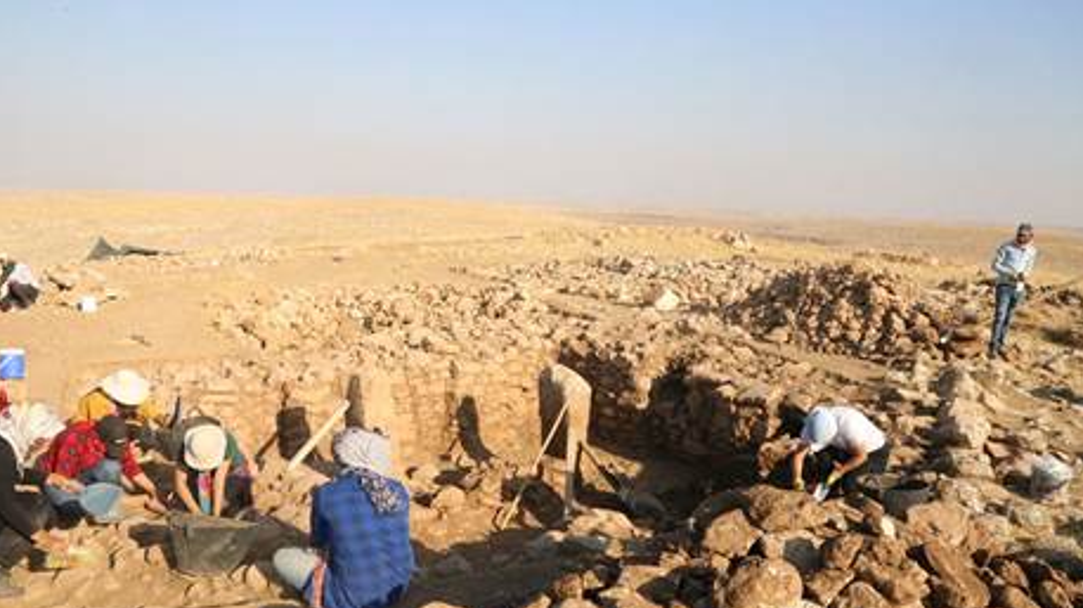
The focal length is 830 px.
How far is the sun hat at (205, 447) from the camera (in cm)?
513.3
